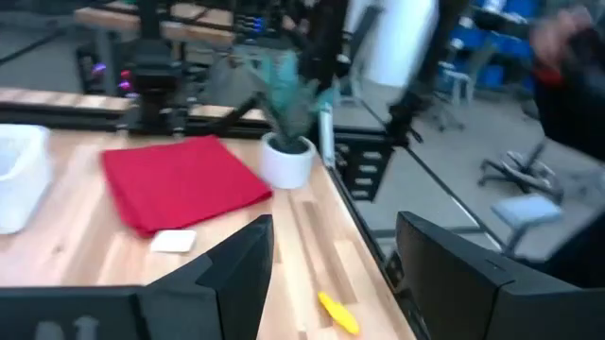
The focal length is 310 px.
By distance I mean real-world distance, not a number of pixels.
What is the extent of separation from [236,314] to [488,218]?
253.7cm

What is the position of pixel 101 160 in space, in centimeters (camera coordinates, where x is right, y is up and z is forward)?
(-36.0, 2.3, 53.6)

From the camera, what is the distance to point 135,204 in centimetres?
45.4

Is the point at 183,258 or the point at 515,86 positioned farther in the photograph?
the point at 515,86

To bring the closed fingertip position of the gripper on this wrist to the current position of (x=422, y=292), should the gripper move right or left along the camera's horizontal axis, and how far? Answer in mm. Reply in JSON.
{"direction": "right", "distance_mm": 23}

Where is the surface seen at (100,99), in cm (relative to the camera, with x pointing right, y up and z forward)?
(-50.5, 18.1, 74.7)

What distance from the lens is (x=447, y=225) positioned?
2.041m

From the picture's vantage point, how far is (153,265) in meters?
0.384

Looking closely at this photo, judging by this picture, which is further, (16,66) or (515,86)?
(515,86)

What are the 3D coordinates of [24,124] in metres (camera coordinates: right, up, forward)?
(-0.536, 0.093, 0.577)

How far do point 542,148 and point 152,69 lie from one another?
9.938 ft

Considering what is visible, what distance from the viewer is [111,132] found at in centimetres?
62.9

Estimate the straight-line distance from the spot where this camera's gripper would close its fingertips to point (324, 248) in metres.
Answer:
0.370

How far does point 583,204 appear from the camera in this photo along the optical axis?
8.712ft

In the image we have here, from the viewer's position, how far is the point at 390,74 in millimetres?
4678

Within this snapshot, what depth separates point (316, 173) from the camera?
0.645 metres

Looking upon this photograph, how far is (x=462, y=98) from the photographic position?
11.587 ft

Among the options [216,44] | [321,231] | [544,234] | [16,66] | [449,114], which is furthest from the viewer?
[449,114]

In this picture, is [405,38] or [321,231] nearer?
[321,231]

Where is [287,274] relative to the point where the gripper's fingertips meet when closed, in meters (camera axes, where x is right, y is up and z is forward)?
(-0.034, -0.117, 0.303)

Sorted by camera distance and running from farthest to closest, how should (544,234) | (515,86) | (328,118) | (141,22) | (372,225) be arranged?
(515,86) → (544,234) → (372,225) → (328,118) → (141,22)

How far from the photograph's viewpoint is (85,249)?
1.260 ft

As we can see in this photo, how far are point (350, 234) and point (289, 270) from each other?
132 mm

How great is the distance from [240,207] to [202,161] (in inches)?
5.72

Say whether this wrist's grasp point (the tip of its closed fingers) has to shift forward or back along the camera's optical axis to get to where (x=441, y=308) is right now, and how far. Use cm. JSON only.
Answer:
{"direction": "back", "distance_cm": 3.2}

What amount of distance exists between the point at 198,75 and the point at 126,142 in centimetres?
254.3

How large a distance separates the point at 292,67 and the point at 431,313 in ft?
1.753
